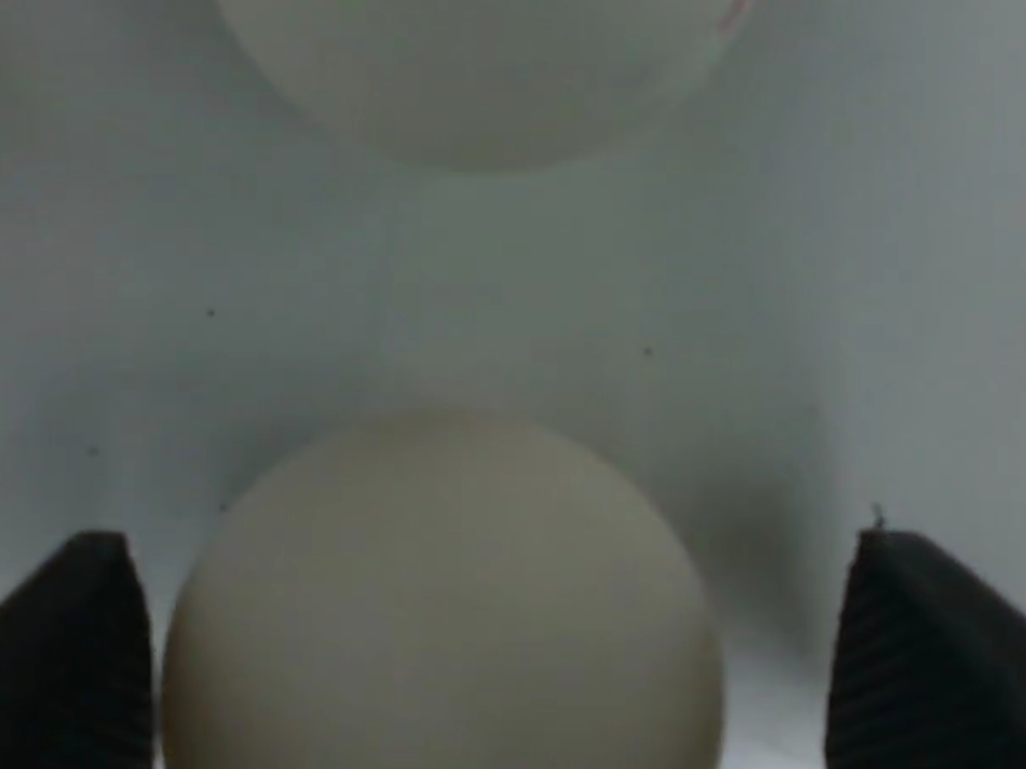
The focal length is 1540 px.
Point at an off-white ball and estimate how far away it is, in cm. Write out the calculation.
Position in the image: (443, 682)
Edge pixels: (171, 635), (714, 635)
Size in the image = 714 - 171 = 543 px
True size ≈ 3.7 cm
Distance from the camera = focal length · true size / size in the image = 1540 · 3.7 / 543 = 10.5 cm
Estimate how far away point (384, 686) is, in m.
0.099
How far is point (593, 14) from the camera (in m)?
0.095
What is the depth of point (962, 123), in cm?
12.7
